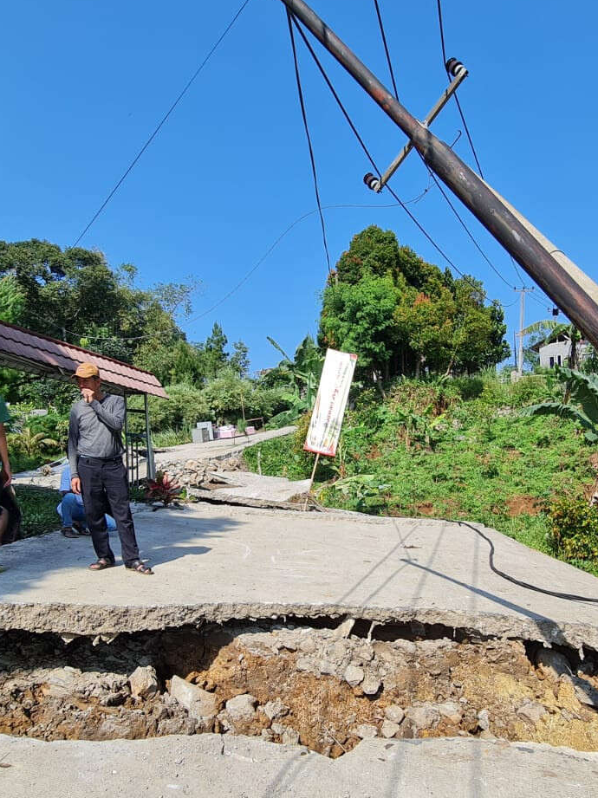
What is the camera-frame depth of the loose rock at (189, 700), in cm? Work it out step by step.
Edge pixels: (167, 687), (218, 712)
Physical size parallel to the image plane: about 30.9 cm
Size in the image = sqrt((218 - 167)^2 + (712 - 687)^2) = 57 px
Focal length: about 510 px
Depth = focal length * physical size / size in the image = 510 * 30.9 / 57 = 276.5 cm
